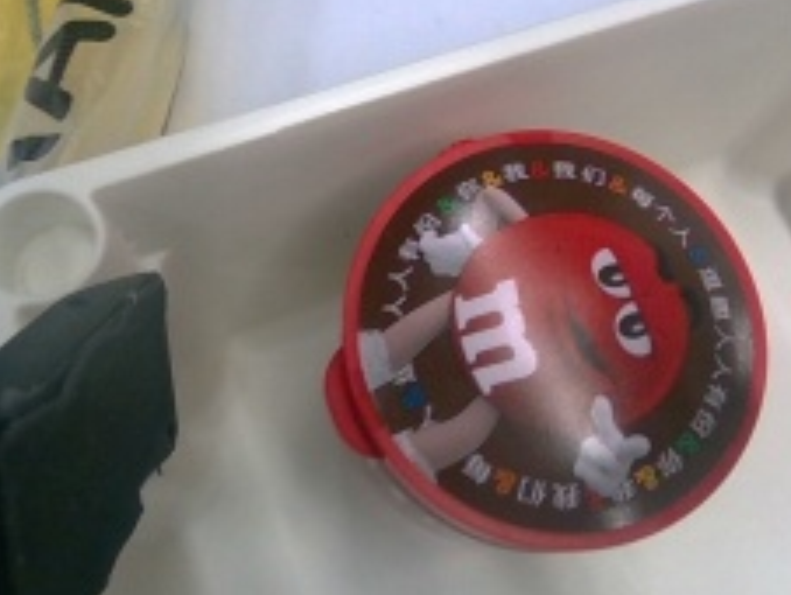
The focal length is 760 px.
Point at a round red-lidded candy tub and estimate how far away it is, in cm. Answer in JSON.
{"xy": [547, 372], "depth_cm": 10.7}
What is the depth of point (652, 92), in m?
0.154
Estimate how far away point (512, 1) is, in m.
0.225
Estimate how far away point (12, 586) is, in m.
0.060
